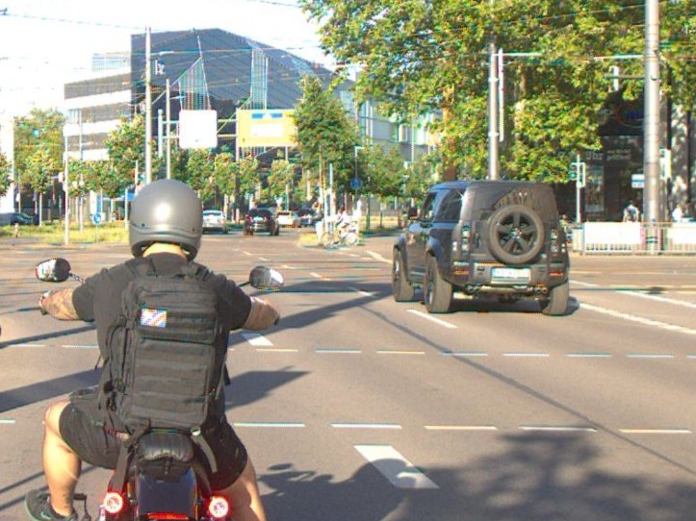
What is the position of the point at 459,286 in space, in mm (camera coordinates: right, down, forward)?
(1573, 355, 22597)

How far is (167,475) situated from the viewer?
4.68 m

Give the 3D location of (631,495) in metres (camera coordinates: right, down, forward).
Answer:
(1.53, 1.23, 8.86)

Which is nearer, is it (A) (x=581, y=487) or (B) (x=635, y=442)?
(A) (x=581, y=487)

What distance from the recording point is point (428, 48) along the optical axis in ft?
217

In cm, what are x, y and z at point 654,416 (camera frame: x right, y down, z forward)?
(229, 112, 1224)

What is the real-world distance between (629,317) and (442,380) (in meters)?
9.44

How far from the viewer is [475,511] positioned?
8.17 meters

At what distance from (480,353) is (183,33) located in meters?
20.3

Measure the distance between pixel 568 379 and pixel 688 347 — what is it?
166 inches

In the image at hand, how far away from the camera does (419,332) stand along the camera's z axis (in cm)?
2003

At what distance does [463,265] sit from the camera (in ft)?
73.5

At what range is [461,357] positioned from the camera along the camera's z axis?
16865 mm

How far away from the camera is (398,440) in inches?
415

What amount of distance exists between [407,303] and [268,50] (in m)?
19.4

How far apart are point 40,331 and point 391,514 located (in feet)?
37.3

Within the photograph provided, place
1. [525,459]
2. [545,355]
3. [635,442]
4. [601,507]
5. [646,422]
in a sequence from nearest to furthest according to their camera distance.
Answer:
[601,507] → [525,459] → [635,442] → [646,422] → [545,355]

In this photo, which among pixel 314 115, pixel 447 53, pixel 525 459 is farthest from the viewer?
pixel 314 115

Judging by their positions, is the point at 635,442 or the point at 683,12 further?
the point at 683,12

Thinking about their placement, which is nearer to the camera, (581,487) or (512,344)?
(581,487)

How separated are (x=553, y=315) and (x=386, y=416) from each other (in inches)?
463

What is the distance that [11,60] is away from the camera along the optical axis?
43.2 metres

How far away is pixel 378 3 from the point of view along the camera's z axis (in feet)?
214
